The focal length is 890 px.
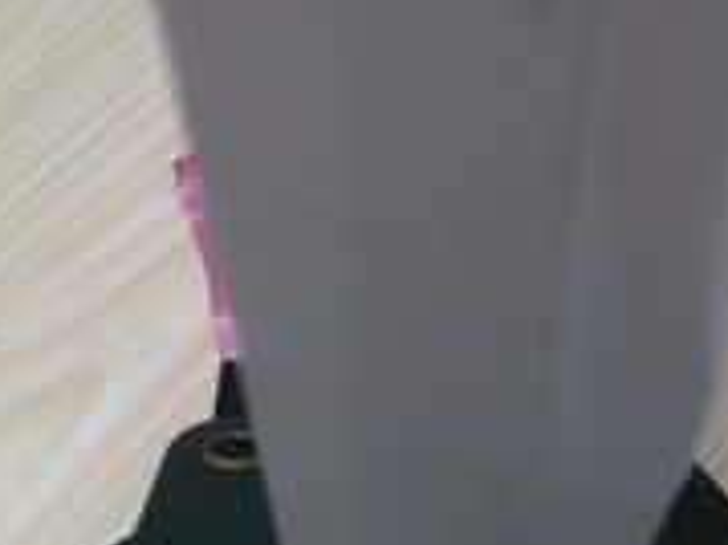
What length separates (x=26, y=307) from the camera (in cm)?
19.5

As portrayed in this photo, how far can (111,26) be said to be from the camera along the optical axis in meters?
0.248

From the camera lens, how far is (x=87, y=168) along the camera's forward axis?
0.711ft

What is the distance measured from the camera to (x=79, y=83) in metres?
0.236

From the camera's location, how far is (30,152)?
224 mm

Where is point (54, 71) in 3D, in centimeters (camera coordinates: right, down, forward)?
(-8.5, -5.5, 24.1)

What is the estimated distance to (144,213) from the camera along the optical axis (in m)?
0.204

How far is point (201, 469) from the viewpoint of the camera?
0.257ft

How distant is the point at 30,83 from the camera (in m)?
0.241

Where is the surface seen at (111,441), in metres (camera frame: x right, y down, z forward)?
(-0.050, 0.033, 0.171)

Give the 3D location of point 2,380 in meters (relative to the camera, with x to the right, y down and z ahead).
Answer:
(-0.078, 0.023, 0.185)

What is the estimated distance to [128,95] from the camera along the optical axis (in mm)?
229
